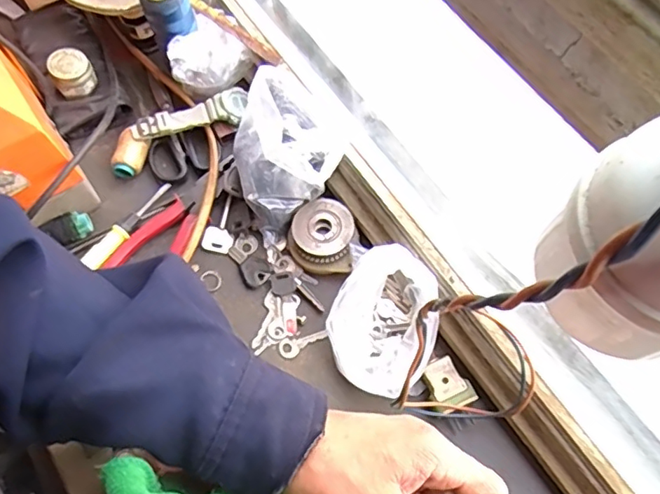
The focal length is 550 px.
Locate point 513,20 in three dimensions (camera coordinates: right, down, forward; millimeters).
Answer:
(70, -87, 210)

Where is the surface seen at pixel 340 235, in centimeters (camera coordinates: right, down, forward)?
(0.9, -1.0, 49.2)

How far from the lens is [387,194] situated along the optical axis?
463mm

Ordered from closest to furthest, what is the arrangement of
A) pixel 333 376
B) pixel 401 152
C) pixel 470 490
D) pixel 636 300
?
pixel 636 300, pixel 470 490, pixel 401 152, pixel 333 376

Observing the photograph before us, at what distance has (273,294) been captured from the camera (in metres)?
0.49

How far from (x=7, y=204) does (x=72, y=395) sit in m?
0.10

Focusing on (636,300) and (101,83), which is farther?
(101,83)

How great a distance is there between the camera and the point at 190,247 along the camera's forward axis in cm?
49.0

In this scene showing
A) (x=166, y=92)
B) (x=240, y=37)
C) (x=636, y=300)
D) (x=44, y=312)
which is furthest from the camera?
(x=166, y=92)

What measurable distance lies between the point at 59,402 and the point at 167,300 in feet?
0.22

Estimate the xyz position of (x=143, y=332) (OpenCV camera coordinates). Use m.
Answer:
(-0.093, 0.043, 0.273)

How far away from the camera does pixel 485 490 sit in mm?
299

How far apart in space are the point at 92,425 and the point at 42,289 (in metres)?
0.07

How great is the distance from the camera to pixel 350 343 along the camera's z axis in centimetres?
46.9

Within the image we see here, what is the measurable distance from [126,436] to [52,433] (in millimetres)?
41

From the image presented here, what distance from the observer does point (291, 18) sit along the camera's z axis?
0.54m

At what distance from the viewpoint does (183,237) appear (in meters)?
0.50

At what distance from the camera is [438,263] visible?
0.45 meters

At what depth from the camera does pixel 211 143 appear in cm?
53.5

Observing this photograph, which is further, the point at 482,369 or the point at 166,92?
the point at 166,92

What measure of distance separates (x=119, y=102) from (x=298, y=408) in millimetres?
378

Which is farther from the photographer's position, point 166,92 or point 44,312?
point 166,92

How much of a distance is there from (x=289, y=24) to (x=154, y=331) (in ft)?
1.22
